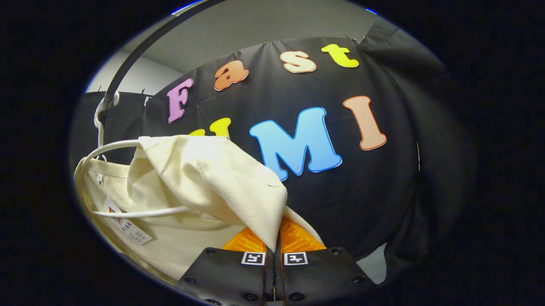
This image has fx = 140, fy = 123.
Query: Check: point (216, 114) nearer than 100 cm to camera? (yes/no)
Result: yes
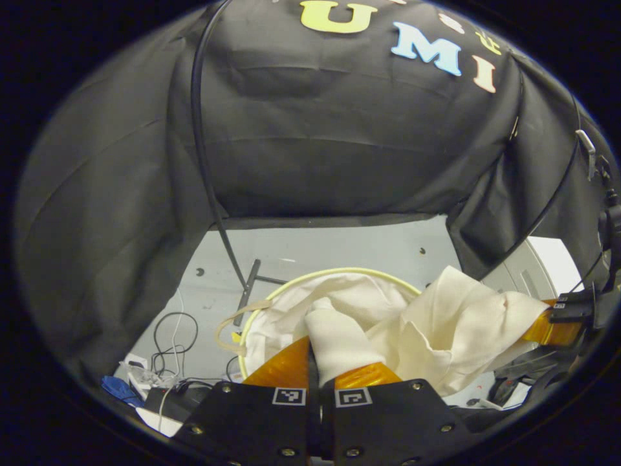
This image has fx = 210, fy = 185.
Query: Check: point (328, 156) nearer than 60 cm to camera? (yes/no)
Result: yes
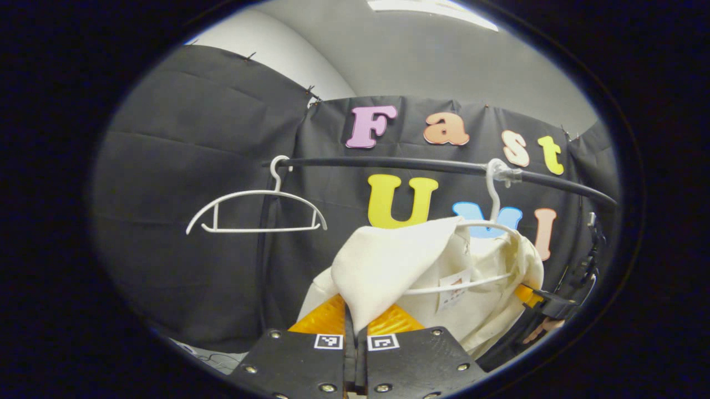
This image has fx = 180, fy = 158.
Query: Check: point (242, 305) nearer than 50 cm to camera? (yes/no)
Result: no
